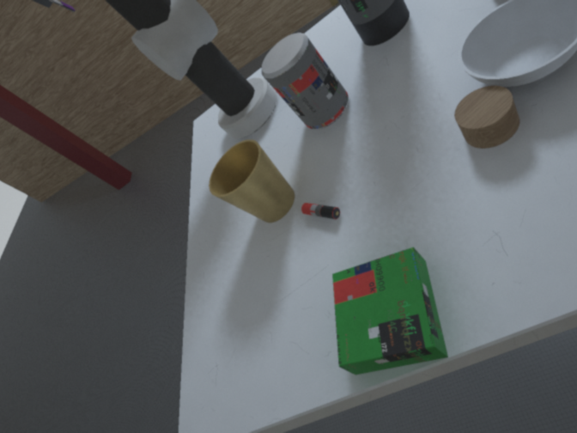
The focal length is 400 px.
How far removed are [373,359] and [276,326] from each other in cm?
14.1

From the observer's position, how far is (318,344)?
0.393m

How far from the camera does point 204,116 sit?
0.828m

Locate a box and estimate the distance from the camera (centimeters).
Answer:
(386, 314), 33.1 centimeters

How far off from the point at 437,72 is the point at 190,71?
353 millimetres

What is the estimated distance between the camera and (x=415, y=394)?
1.191 m

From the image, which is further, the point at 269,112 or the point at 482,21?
the point at 269,112

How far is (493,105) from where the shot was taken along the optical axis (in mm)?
372

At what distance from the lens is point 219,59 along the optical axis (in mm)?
612

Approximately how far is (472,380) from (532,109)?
97.0 cm

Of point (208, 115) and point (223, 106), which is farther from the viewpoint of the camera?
point (208, 115)

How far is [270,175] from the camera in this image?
18.83 inches

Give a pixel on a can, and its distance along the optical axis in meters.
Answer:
(305, 82), 0.502 meters

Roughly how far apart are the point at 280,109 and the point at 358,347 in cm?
44.1

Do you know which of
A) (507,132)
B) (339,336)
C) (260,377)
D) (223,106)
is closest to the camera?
(339,336)

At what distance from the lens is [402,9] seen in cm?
55.8

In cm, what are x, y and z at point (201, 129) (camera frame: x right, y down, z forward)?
(-17.5, -17.5, 80.7)

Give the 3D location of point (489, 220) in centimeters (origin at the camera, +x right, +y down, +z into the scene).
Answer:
(17.7, 0.3, 35.1)

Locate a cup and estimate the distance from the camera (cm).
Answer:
[260, 186], 47.0 cm

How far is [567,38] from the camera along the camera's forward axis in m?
0.386

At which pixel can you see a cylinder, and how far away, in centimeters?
(487,117), 36.9 centimeters
